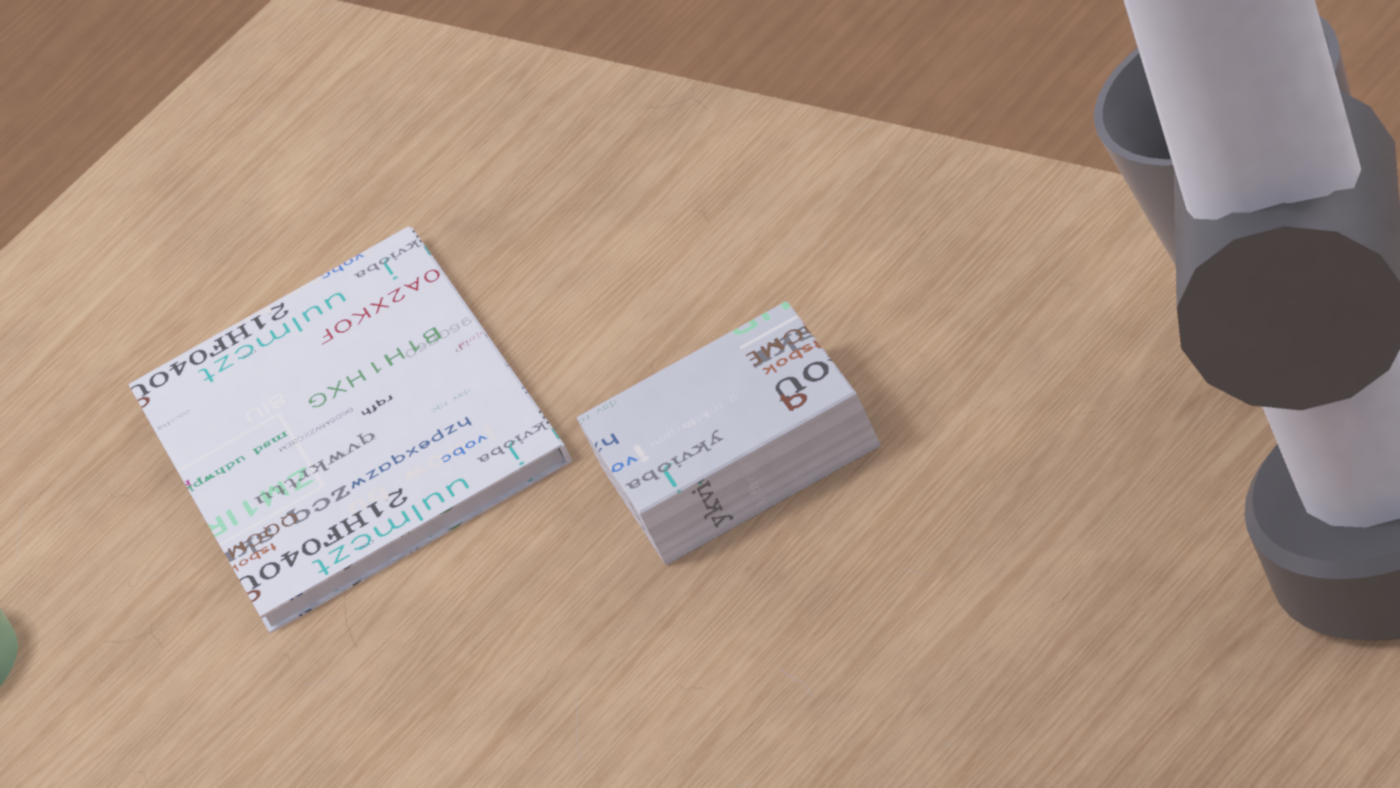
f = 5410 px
the book located at (346, 427) z-depth (feet)	6.6
direct distance the box located at (728, 432)–the book located at (346, 427) (feet)	0.6
closest between pixel (869, 557) and pixel (118, 344)	pixel (869, 557)
lens-to-pixel (573, 452) distance (feet)	6.5
